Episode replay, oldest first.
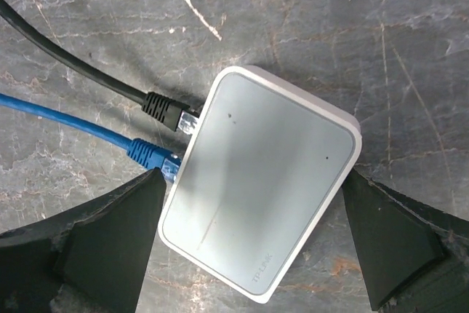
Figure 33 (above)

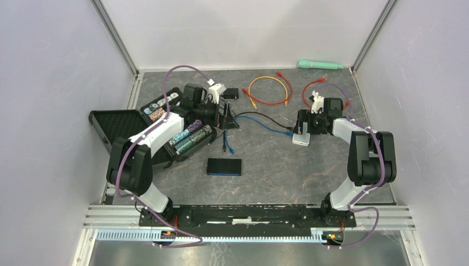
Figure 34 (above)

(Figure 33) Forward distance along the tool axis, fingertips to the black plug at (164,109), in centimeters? 3.2
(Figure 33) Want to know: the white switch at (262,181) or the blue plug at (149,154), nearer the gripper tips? white switch
